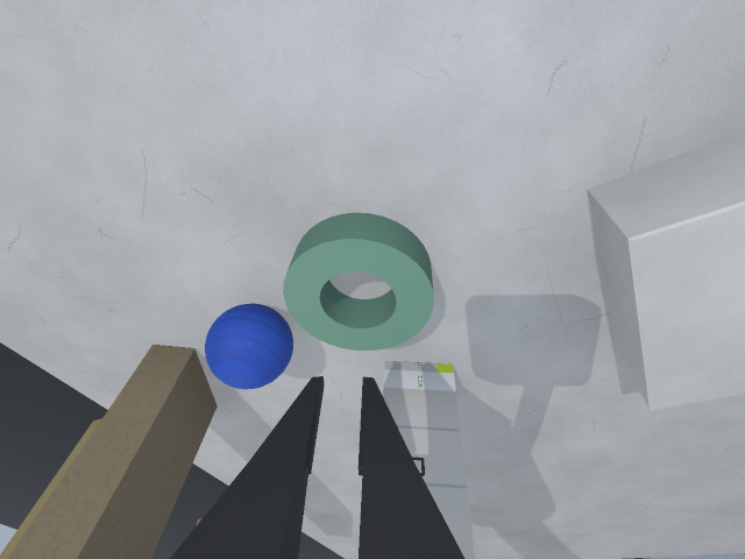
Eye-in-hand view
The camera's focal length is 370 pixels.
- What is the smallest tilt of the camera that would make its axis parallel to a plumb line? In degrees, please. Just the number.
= 40
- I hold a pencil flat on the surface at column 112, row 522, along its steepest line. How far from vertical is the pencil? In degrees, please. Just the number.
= 0
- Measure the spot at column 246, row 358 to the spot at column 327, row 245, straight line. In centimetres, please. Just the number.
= 6.2
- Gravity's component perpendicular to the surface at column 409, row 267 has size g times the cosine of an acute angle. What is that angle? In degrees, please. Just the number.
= 1
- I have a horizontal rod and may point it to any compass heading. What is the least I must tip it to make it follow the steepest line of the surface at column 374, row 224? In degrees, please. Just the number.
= 90
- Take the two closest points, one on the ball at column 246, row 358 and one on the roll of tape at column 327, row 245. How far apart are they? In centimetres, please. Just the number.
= 0.9
